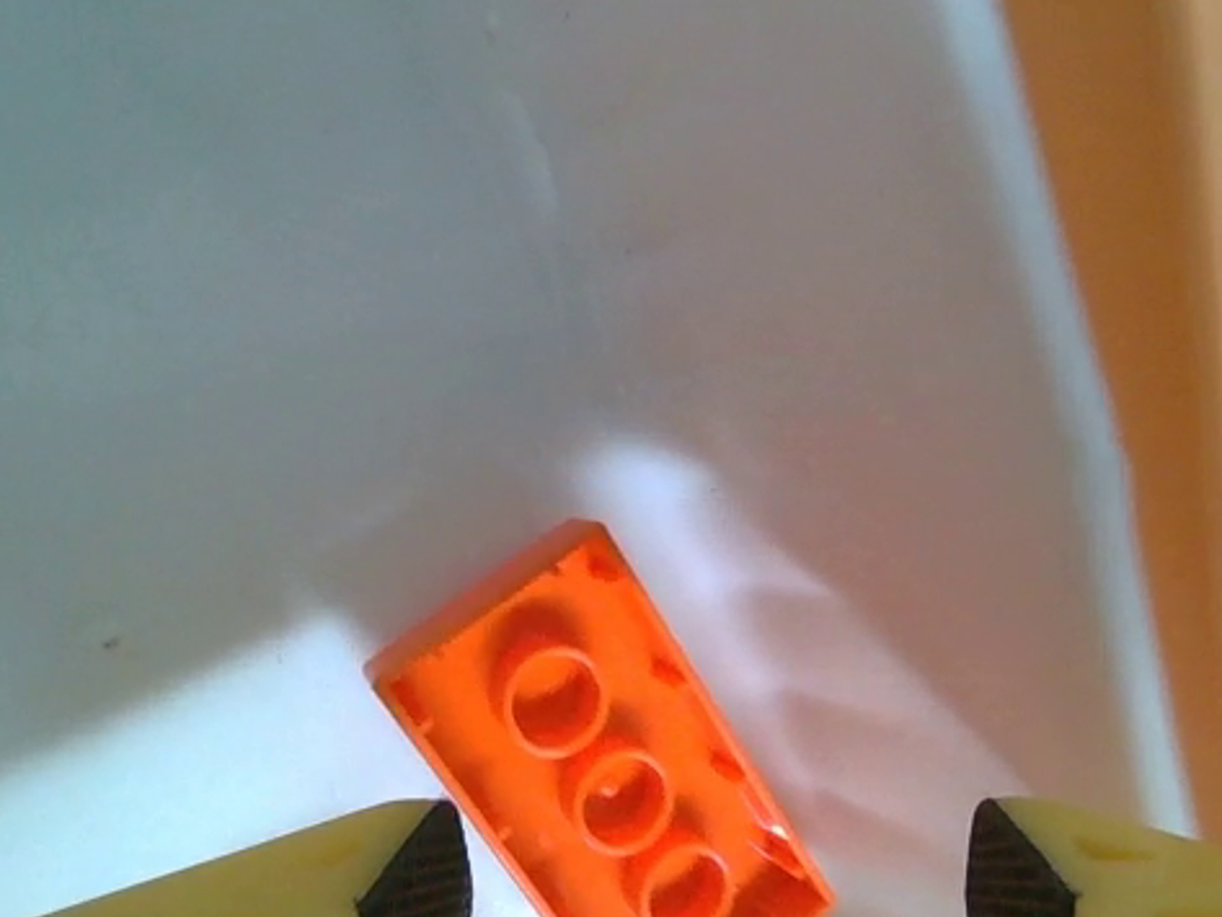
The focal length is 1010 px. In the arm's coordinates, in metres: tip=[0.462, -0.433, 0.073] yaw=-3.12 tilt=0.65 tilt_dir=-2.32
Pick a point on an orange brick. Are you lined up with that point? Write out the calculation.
Orange brick: at (608, 791)
Spot straight below the gripper: (596, 766)
Error right in the picture ~ 0.002 m
Error up in the picture ~ -0.005 m
Picture right, in the arm's axes = (cos(yaw), sin(yaw)) = (cos(-3.12), sin(-3.12)) = (-1.000, -0.022)
Picture up, in the arm's axes = (-sin(yaw), cos(yaw)) = (0.022, -1.000)
Move = error right * picture right + error up * picture up = 0.002 * (-1.000, -0.022) + (-0.005) * (0.022, -1.000) = (-0.002, 0.005) m
Goal = tip + move = (0.462, -0.433) + (-0.002, 0.005) = (0.460, -0.428) m
Distance to move = sqrt((-0.002)**2 + 0.005**2) = 0.005 m
Lined up (within 0.02 m)? 0.005 < 0.02, so yes
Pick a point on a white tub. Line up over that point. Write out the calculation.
White tub: at (254, 249)
Spot straight below the gripper: (596, 766)
Error right in the picture ~ -0.037 m
Error up in the picture ~ 0.061 m
Picture right, in the arm's axes = (cos(yaw), sin(yaw)) = (cos(-3.12), sin(-3.12)) = (-1.000, -0.022)
Picture up, in the arm's axes = (-sin(yaw), cos(yaw)) = (0.022, -1.000)
Move = error right * picture right + error up * picture up = -0.037 * (-1.000, -0.022) + 0.061 * (0.022, -1.000) = (0.038, -0.060) m
Goal = tip + move = (0.462, -0.433) + (0.038, -0.060) = (0.500, -0.493) m
Distance to move = sqrt(0.038**2 + (-0.060)**2) = 0.071 m
Lined up before the move (within 0.02 m)? 0.071 >= 0.02, so no
